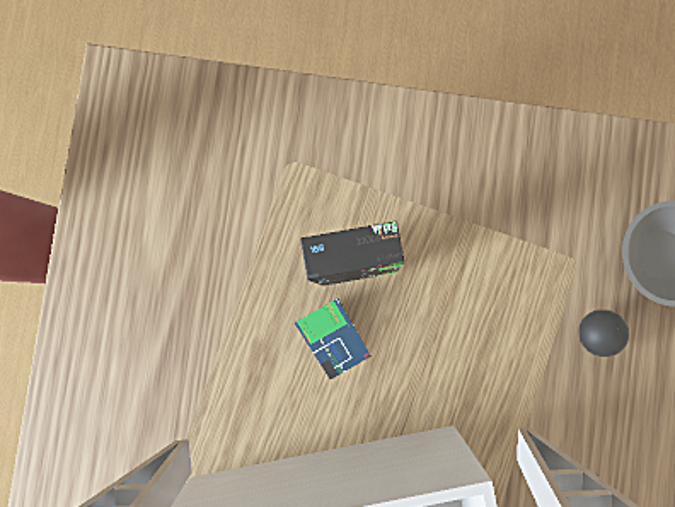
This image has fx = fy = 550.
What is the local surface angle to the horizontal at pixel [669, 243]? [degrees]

1

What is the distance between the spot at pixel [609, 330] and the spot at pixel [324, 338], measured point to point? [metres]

0.232

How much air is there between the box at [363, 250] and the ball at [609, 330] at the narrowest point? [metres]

0.161

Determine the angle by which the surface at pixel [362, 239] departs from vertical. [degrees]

90

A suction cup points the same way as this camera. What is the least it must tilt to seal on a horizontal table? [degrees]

6

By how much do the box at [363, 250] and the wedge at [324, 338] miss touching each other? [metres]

0.013

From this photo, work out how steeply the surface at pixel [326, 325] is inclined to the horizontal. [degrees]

20

